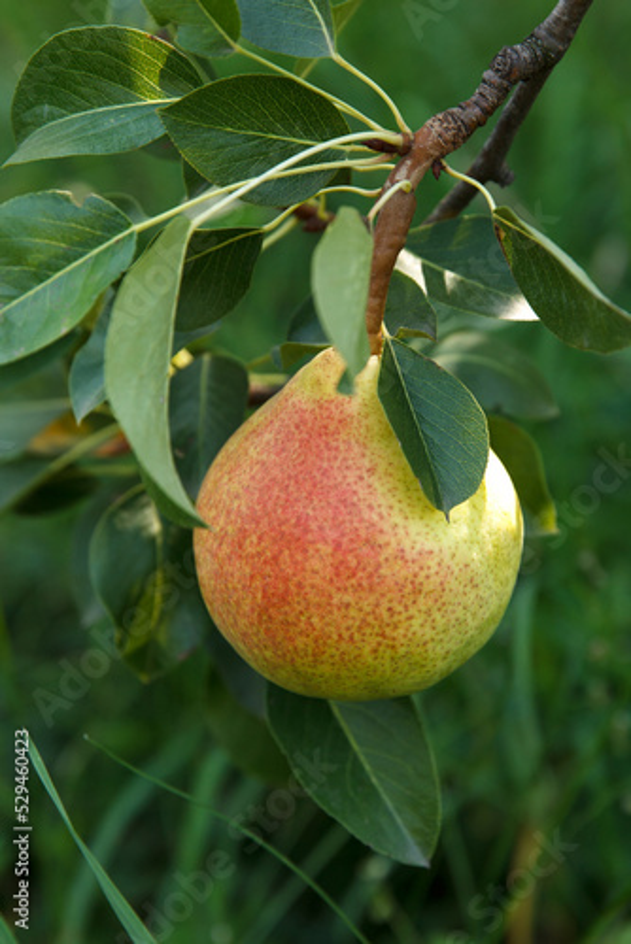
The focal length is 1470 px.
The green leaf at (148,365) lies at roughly 32 cm from the camera.
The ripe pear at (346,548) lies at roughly 35 cm from the camera.
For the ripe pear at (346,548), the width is 8 cm.
